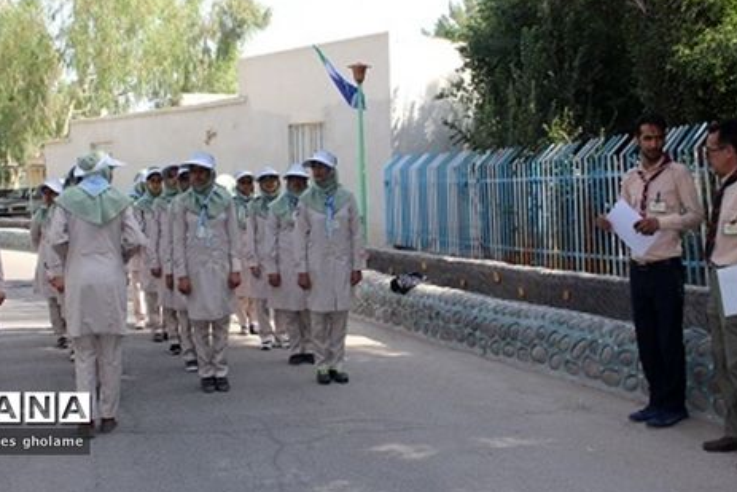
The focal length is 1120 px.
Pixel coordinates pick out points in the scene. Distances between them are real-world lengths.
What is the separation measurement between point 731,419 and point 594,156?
6.27 m

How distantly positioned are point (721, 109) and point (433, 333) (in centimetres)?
627

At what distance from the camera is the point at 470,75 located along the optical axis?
21.2 m

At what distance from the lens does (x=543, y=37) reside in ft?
60.0

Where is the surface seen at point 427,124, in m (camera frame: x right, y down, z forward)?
(1.21, -2.48, 22.96)

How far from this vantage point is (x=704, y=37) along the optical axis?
551 inches

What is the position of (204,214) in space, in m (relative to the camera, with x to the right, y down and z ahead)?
(-1.37, -0.27, 9.34)

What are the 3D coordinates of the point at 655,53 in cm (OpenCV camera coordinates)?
(394, -265, 1545)

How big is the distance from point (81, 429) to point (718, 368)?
166 inches

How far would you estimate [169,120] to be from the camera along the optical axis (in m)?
29.7

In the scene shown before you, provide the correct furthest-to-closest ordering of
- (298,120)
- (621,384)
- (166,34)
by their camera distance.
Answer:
1. (166,34)
2. (298,120)
3. (621,384)

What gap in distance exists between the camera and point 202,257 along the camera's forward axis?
30.7 feet

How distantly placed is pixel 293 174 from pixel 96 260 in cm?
342

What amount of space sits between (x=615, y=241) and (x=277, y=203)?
380cm

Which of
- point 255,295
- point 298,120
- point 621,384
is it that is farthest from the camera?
point 298,120

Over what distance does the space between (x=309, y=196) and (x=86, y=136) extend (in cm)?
2510

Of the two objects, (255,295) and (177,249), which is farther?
(255,295)

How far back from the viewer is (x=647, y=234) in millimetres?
7350

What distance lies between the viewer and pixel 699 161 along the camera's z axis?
10972mm

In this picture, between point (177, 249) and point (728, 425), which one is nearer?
point (728, 425)

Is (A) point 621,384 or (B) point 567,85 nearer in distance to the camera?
(A) point 621,384

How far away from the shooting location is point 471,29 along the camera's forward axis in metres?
20.3

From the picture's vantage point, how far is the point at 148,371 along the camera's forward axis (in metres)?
10.5
